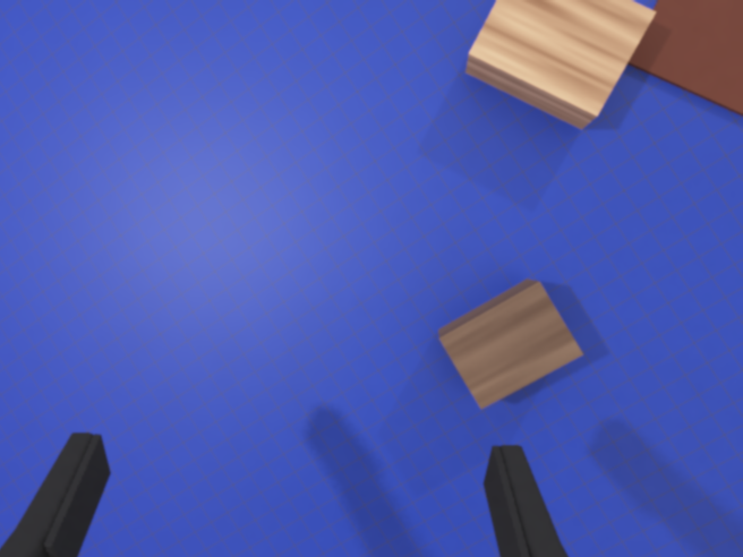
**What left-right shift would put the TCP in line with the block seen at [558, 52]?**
Right by 7.8 cm.

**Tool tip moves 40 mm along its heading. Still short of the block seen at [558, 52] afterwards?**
Yes.

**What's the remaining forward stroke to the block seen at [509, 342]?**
5.4 cm.

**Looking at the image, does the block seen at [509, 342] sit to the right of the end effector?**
Yes.

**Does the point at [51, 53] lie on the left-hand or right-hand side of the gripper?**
Left.

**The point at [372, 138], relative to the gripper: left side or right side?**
Right.

